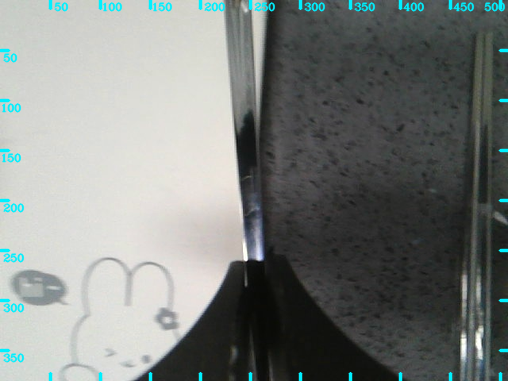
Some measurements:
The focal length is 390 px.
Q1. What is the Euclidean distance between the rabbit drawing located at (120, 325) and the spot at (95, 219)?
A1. 0.055 m

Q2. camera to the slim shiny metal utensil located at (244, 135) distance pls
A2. 0.144 m

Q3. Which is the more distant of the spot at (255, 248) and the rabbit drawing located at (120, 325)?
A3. the rabbit drawing located at (120, 325)

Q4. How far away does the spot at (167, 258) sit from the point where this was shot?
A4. 0.196 m

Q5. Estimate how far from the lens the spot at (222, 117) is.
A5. 0.193 m

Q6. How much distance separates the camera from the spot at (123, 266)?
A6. 0.200 m

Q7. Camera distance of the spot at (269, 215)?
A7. 0.191 m

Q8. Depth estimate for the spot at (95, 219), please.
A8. 0.202 m

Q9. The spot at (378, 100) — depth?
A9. 0.184 m

